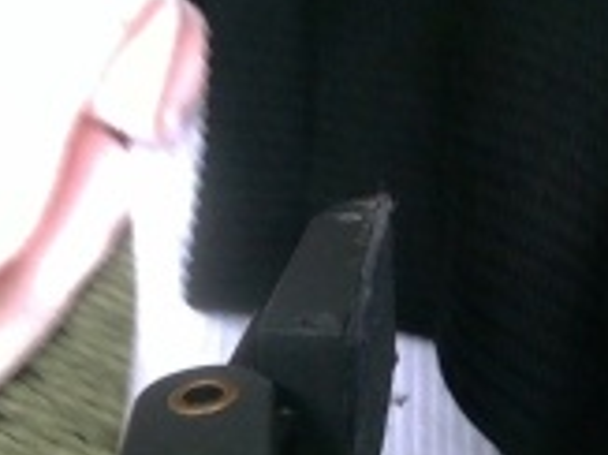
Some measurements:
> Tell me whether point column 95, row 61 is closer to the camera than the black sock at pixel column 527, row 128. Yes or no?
no
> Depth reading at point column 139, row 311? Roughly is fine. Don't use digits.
seventeen centimetres
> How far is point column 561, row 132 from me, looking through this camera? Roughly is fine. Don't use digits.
thirteen centimetres
